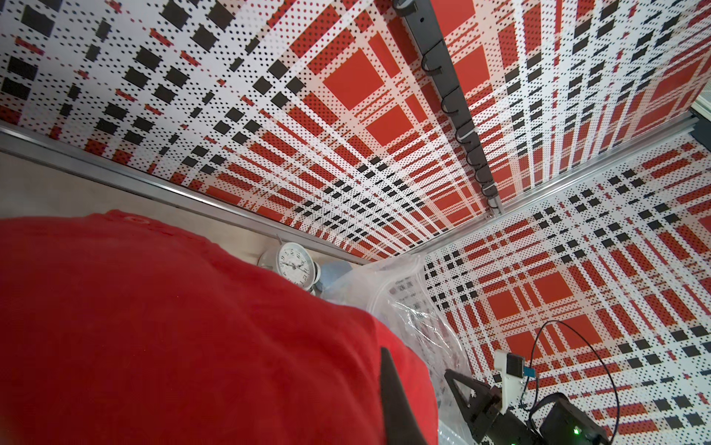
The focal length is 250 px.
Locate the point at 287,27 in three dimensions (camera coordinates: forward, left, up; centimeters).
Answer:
(30.2, 8.7, 21.8)

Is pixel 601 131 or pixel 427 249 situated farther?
pixel 427 249

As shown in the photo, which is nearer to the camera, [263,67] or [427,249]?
[263,67]

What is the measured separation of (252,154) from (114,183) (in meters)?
0.201

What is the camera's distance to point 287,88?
14.41 inches

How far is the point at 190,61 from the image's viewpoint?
1.022ft

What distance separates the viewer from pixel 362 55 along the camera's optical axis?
0.348 m

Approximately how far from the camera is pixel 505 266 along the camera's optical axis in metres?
0.813

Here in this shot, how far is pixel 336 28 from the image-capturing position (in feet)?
1.029

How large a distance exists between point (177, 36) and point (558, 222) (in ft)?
3.186

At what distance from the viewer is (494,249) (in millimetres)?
843

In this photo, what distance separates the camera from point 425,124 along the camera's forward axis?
47.9 cm

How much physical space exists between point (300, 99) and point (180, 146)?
21.6 centimetres

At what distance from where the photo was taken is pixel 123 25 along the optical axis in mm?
269

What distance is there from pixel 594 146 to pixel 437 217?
1.462 ft

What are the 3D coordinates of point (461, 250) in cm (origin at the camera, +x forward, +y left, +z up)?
(90.4, -37.0, -10.2)

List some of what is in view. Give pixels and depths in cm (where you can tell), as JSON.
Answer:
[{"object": "white alarm clock", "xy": [294, 263], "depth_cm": 52.5}, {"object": "red trousers", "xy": [192, 327]}]

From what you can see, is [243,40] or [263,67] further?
[263,67]
